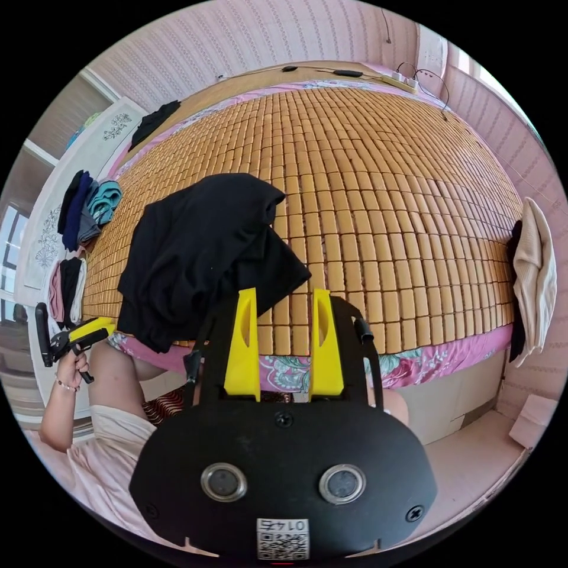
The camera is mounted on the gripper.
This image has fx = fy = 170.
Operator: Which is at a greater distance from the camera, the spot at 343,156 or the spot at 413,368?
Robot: It's the spot at 343,156.
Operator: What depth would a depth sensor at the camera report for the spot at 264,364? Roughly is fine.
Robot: About 248 millimeters.
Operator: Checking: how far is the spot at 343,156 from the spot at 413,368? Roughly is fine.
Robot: Around 427 millimeters.
